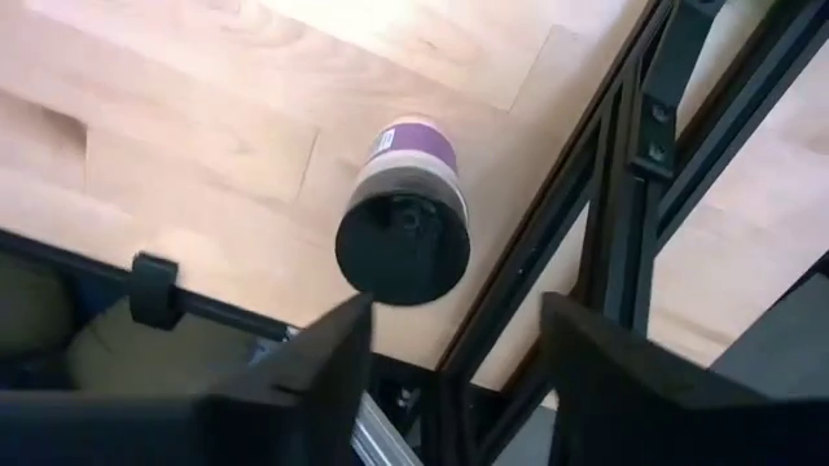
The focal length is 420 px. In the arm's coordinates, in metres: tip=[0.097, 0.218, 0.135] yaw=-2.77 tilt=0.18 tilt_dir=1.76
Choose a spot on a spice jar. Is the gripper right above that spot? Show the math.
Spice jar: at (403, 227)
Going straight down, the gripper lands at: (454, 241)
Error right in the picture ≈ -0.016 m
Error up in the picture ≈ 0.005 m
Picture right, in the arm's axes = (cos(yaw), sin(yaw)) = (cos(-2.77), sin(-2.77)) = (-0.932, -0.363)
Picture up, in the arm's axes = (-sin(yaw), cos(yaw)) = (0.363, -0.932)
Move = error right · picture right + error up · picture up = -0.016 · (-0.932, -0.363) + 0.005 · (0.363, -0.932) = (0.017, 0.001) m
New position = tip + move = (0.097, 0.218) + (0.017, 0.001) = (0.114, 0.219) m
Length of the move = √(0.017² + 0.001²) = 0.017 m
Lined up (within 0.02 m)? 0.017 < 0.02, so yes
